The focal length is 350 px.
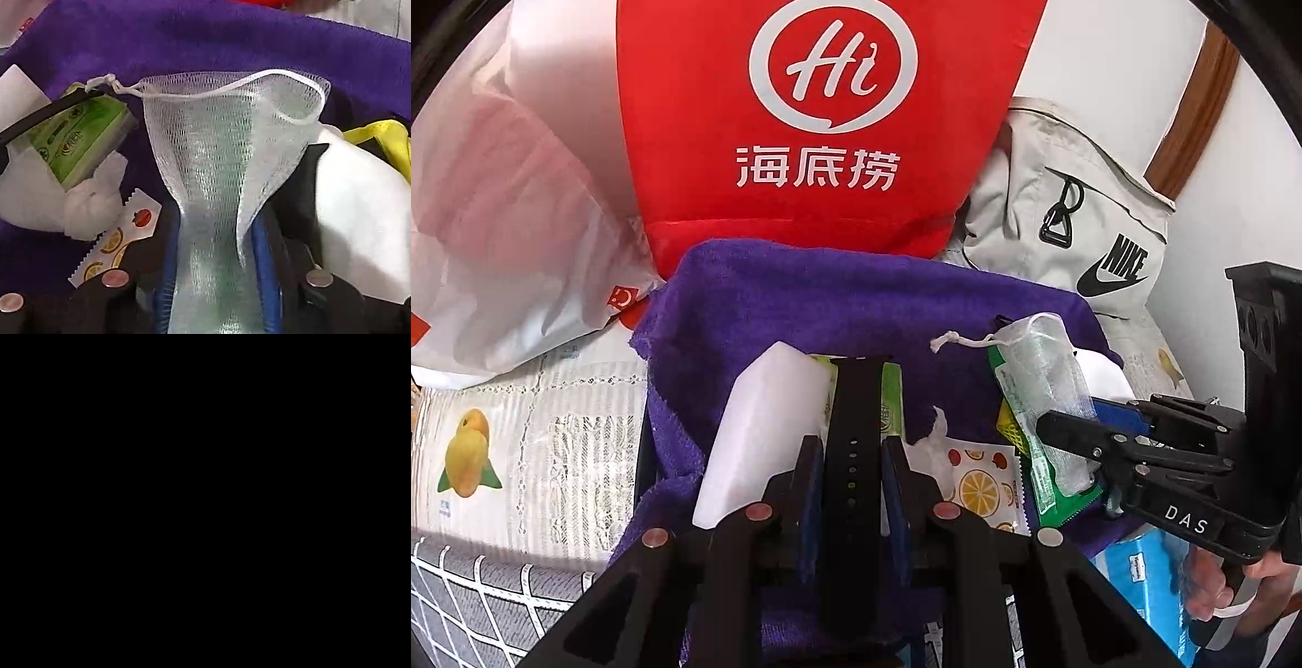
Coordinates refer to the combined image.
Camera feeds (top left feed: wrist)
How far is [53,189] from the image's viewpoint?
168mm

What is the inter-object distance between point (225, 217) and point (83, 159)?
0.10m

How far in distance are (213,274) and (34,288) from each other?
0.12 metres

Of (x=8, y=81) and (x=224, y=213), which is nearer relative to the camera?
(x=224, y=213)

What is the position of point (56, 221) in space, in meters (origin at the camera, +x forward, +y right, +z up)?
(0.168, -0.078, -0.030)

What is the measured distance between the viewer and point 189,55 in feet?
0.71

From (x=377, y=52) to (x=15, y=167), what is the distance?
0.20m

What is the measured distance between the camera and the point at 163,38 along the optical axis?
22.3cm

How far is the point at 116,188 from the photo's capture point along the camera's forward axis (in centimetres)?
17.9

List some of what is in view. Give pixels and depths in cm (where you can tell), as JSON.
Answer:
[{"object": "white mesh drawstring pouch", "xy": [225, 129]}, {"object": "towel", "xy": [406, 75], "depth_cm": 15.7}]

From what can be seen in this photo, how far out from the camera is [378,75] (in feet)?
0.55

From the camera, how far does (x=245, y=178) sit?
11.8 centimetres

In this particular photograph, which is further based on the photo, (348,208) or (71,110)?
(71,110)

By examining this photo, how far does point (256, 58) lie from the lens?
0.656ft

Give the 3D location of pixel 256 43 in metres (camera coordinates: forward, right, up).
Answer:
(0.195, 0.031, 0.073)

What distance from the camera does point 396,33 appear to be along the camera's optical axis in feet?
0.54

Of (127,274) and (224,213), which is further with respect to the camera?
(224,213)

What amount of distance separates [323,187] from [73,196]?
0.402 feet
